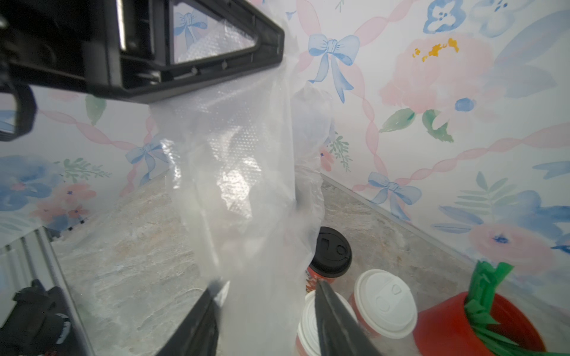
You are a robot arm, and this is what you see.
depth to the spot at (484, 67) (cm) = 37
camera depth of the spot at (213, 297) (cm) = 8
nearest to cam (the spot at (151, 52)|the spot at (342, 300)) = spot at (151, 52)
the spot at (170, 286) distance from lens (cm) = 48
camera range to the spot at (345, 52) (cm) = 52
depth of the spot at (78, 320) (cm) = 43
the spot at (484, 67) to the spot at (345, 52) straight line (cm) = 28
